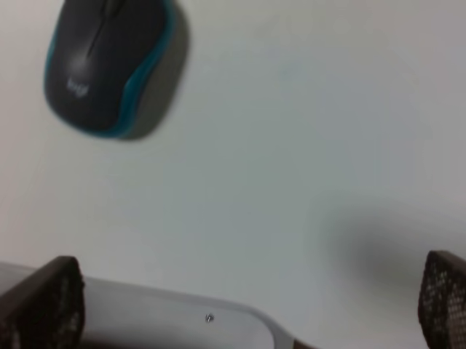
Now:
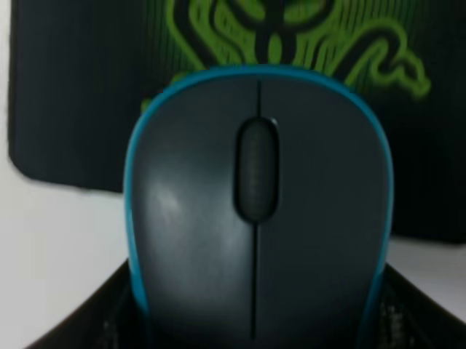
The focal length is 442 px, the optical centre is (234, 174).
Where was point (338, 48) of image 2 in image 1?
out of view
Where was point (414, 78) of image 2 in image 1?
out of view
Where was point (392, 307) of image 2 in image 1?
on the gripper
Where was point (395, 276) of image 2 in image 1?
on the gripper
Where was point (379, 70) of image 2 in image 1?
out of view
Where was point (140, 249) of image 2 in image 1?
moved
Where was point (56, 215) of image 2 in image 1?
out of view
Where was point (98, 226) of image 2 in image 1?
out of view
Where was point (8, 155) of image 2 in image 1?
out of view
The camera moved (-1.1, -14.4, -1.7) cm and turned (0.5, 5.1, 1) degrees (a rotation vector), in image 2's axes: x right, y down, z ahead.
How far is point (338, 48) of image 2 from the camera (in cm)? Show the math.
In image 1: out of view, so can't triangulate
Estimated depth ≈ 23.0 cm
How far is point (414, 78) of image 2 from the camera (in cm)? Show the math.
In image 1: out of view, so can't triangulate
Estimated depth ≈ 23.3 cm
